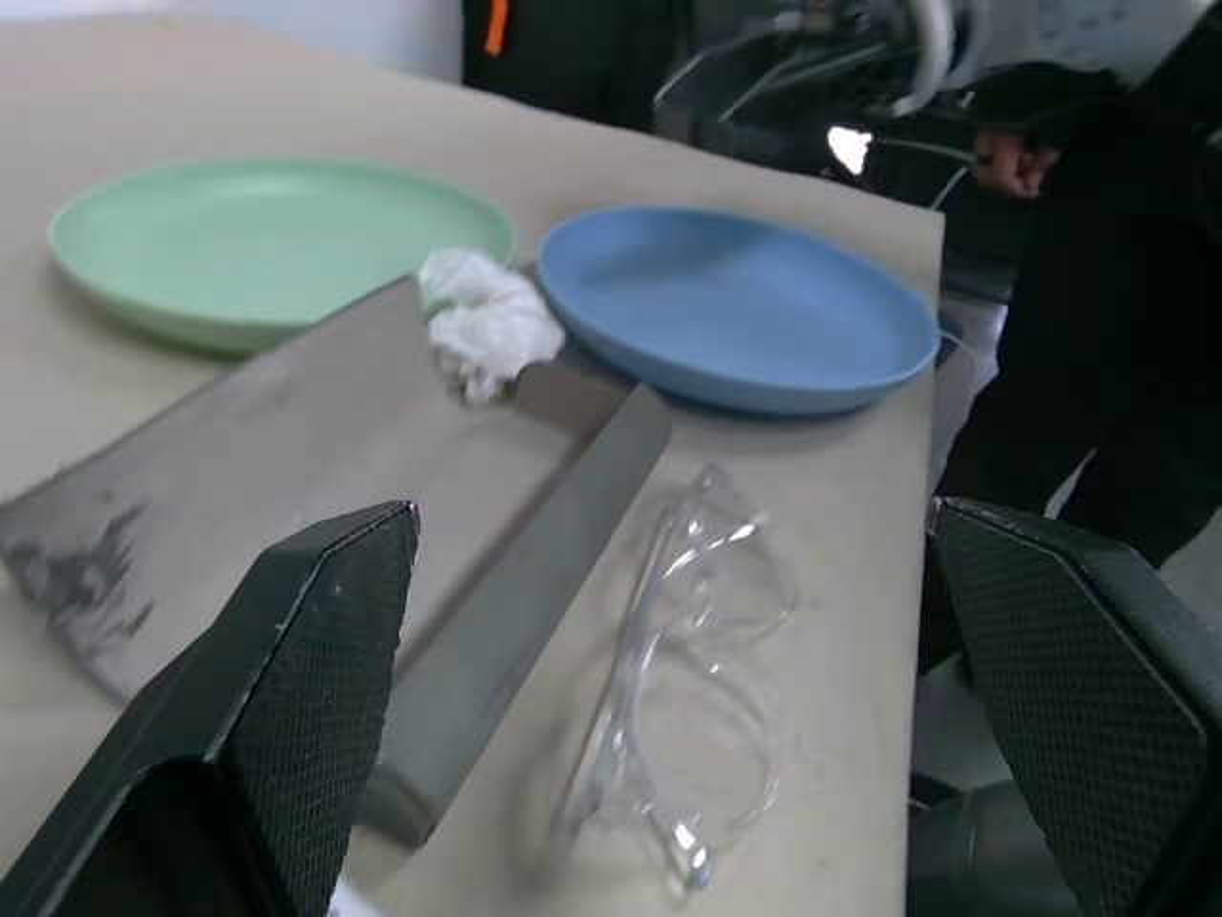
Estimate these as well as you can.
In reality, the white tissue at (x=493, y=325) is 2 in wide.
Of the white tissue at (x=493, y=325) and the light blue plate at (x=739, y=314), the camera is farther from the light blue plate.
